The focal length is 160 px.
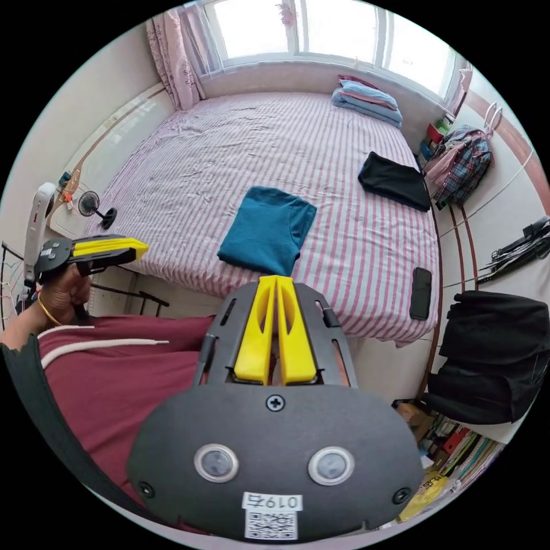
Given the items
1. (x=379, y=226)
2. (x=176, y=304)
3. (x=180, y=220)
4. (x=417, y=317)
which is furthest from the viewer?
(x=176, y=304)

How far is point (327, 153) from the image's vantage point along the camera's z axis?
2.014ft

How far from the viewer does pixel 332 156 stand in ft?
1.99

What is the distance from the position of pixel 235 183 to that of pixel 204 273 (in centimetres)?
40.9

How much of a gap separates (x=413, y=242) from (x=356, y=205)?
262 millimetres

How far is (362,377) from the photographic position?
2.937ft

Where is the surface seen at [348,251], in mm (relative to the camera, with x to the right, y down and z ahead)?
(231, -93, 490)

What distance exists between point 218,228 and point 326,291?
44.0cm

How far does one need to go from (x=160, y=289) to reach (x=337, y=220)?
4.400 feet

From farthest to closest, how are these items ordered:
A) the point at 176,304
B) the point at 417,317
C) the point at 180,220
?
the point at 176,304
the point at 180,220
the point at 417,317

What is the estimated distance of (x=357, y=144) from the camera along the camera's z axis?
2.034ft

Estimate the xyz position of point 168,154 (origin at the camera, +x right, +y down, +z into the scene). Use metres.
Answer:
(-0.753, -0.858, 0.750)

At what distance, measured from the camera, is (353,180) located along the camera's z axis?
562 mm

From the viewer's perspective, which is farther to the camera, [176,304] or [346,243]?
[176,304]

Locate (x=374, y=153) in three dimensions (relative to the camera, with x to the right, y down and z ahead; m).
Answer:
(0.457, -0.587, 0.530)

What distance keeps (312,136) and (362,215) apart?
565 mm

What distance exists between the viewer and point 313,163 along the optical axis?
23.71 inches

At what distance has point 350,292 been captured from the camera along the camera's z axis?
1.497ft

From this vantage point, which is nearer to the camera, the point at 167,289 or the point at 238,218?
the point at 238,218

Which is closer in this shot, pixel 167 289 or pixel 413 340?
pixel 413 340

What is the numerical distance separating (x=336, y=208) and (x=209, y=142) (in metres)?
0.88

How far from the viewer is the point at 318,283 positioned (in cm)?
47.4

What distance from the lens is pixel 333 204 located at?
0.54 m
